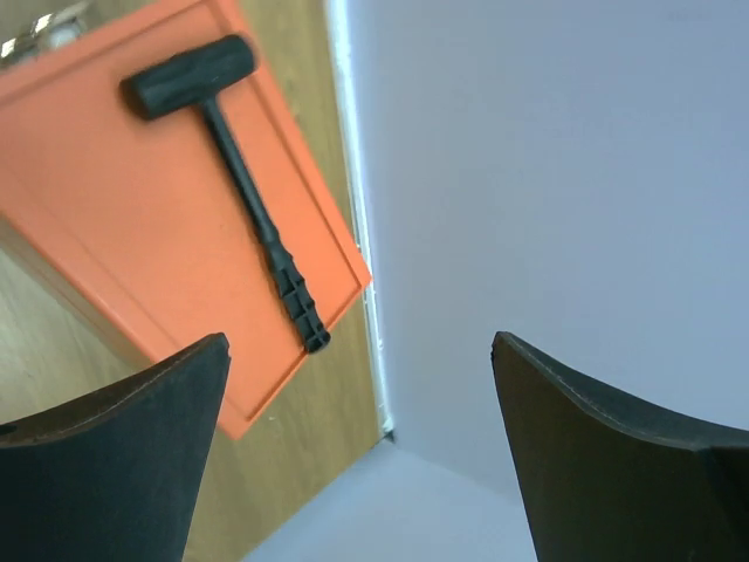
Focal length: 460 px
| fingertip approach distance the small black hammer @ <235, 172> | 139 mm |
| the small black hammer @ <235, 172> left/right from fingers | left 75 mm |
